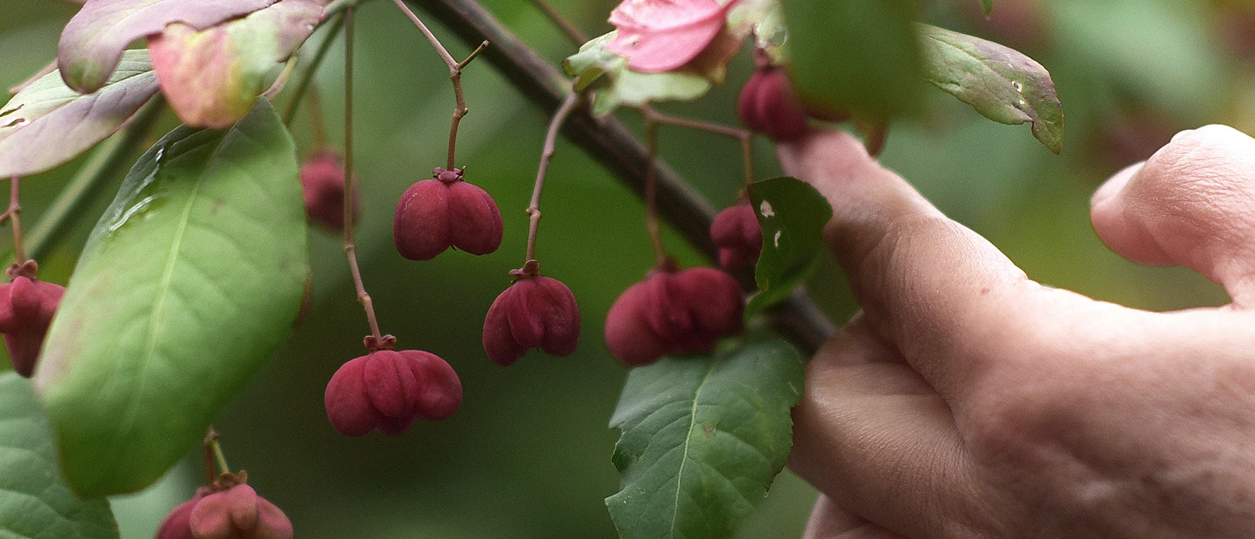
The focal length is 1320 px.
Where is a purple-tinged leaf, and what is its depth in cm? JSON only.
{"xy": [994, 82], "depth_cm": 15.5}
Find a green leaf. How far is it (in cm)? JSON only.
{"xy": [175, 303], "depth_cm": 13.4}
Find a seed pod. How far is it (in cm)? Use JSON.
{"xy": [390, 391], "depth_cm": 15.8}
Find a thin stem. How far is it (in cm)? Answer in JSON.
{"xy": [349, 174], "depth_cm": 15.8}
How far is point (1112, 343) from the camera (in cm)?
13.8
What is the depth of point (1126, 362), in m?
0.137
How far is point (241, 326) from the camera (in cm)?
13.4
